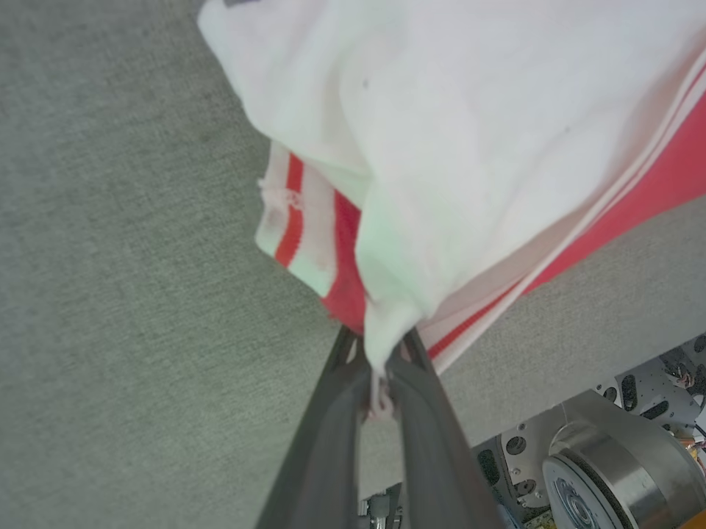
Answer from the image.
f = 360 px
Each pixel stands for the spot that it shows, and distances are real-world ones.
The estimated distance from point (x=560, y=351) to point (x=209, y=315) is 5.7 in.
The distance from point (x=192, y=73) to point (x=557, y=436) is 20.3 in.
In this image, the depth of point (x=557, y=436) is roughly 16.9 in.
